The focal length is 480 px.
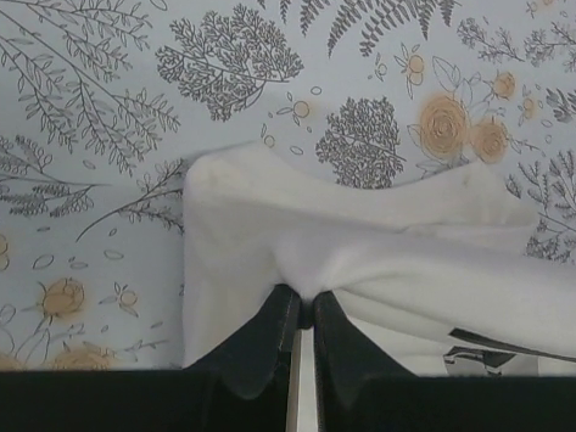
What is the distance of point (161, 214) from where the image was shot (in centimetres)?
24.4

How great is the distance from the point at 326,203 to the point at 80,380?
0.798ft

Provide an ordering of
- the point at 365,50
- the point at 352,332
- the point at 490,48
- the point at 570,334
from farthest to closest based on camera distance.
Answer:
the point at 490,48 > the point at 365,50 > the point at 570,334 > the point at 352,332

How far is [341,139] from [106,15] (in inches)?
5.28

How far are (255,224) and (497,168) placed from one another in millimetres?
181

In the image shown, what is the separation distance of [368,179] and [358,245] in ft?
0.479

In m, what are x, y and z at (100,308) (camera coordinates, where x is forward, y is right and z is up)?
(0.238, -0.093, -0.046)

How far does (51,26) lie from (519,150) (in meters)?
0.291

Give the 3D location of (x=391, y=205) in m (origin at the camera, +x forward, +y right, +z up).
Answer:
(0.288, 0.063, 0.007)

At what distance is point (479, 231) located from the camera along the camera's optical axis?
0.306 metres

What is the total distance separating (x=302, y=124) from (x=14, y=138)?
140mm

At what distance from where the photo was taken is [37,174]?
22.2 cm

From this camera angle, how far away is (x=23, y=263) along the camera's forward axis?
0.733 ft

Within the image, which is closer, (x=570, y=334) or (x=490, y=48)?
(x=570, y=334)

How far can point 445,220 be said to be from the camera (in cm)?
30.1

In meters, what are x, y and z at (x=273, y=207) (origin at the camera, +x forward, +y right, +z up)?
(0.257, -0.008, 0.004)

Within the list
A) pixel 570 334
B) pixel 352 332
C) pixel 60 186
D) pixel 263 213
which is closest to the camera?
pixel 352 332

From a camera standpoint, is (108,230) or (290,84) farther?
(290,84)

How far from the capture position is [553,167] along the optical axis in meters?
0.341

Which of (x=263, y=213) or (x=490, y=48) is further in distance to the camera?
(x=490, y=48)

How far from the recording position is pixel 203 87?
0.245 meters

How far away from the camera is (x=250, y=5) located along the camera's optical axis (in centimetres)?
24.8

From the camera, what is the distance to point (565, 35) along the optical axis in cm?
33.1
